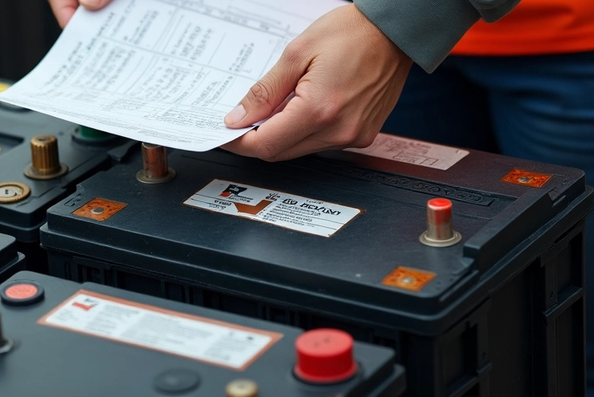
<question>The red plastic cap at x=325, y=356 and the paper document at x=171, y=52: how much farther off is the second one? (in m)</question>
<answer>Close to 0.33 m.</answer>
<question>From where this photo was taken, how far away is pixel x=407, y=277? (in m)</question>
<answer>Roughly 1.35 m from the viewpoint.</answer>
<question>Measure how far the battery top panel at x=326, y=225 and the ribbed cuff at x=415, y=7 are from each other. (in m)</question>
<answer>Around 0.17 m.</answer>
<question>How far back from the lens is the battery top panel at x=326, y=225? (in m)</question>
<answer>The depth is 1.42 m.</answer>
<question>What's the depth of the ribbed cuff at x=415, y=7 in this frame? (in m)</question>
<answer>About 1.47 m from the camera.</answer>
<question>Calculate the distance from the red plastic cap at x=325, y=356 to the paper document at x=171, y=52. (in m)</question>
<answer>approx 0.39 m</answer>
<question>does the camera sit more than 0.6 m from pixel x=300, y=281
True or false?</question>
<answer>true</answer>
